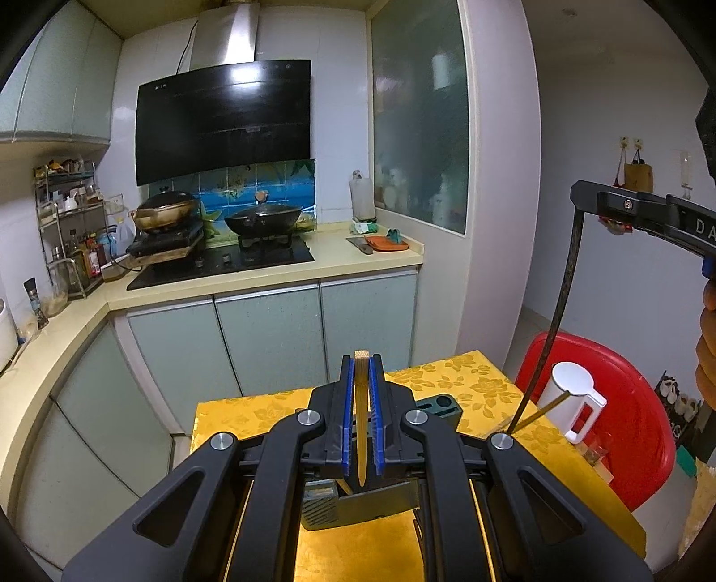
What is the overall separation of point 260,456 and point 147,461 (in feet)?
3.854

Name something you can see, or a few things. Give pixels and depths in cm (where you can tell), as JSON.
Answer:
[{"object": "yellow table", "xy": [452, 381], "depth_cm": 54.9}, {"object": "pale chopstick", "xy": [361, 421]}]

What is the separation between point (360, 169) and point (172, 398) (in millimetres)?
1418

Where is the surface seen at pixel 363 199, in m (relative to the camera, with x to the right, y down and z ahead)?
(0.029, -0.484, 1.303)

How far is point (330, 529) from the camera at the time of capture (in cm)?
27.5

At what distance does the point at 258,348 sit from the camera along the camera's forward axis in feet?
3.109

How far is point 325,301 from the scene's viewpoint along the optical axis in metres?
0.958

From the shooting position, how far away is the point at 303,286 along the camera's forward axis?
0.911 m

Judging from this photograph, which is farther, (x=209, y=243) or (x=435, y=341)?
(x=209, y=243)

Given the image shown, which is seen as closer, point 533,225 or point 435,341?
point 533,225

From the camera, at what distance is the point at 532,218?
0.775 m

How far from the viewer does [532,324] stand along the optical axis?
75.94 inches

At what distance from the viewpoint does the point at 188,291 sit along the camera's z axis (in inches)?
30.66

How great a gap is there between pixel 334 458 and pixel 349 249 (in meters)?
1.053

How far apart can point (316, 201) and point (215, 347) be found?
864 mm

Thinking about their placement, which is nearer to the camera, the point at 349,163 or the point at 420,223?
the point at 420,223

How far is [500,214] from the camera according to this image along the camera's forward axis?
28.53 inches

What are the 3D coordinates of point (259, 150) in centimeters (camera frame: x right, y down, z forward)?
(-43.0, -65.0, 104.0)
